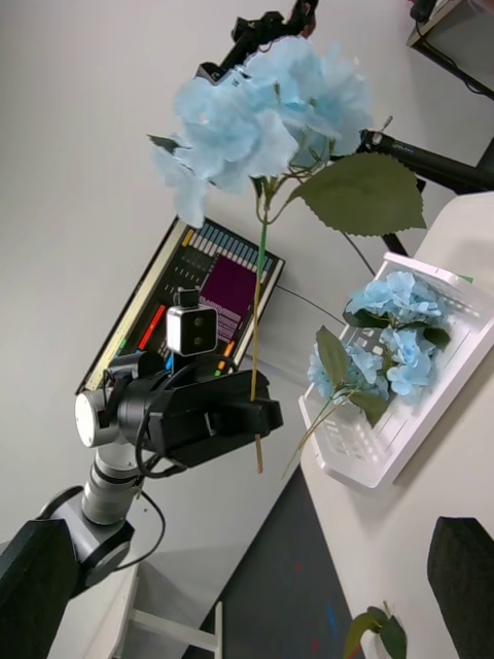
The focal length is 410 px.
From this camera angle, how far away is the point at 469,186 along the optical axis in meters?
1.050

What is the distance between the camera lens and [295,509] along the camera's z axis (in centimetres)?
257.5

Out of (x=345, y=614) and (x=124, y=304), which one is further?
(x=124, y=304)

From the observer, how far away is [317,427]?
777mm

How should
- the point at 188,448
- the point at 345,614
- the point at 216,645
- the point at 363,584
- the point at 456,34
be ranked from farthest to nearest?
the point at 216,645
the point at 456,34
the point at 345,614
the point at 363,584
the point at 188,448

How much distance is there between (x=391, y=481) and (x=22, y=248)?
2250 millimetres

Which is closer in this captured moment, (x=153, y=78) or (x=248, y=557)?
(x=153, y=78)

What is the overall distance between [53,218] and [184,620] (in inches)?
119.07

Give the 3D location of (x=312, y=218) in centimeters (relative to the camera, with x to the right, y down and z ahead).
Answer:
(39.6, -63.1, 227.3)

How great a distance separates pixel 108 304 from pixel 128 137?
90.9cm

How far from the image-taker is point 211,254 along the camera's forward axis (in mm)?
2123

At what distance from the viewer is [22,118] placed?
6.844 ft

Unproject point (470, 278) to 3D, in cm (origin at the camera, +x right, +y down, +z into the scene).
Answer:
(40.7, -9.3, 71.4)

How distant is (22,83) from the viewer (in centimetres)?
205.3

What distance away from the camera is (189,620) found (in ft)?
10.111

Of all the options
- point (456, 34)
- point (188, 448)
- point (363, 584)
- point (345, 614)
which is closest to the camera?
point (188, 448)

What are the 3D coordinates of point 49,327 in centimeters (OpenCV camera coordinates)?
(-110.1, -1.7, 231.3)

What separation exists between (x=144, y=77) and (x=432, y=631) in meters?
2.442

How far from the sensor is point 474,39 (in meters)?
2.008

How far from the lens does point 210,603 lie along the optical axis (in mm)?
3049

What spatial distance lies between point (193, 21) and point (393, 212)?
2318 millimetres

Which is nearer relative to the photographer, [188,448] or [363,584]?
[188,448]

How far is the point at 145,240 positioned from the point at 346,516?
1.881 metres
